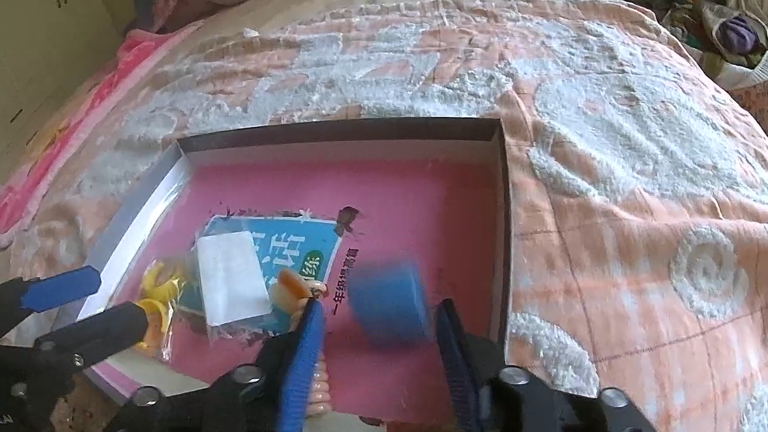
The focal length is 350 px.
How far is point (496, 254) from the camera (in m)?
0.182
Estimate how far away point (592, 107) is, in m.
0.262
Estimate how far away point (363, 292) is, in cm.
16.2
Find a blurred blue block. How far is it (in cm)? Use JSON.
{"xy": [391, 304], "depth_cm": 15.6}
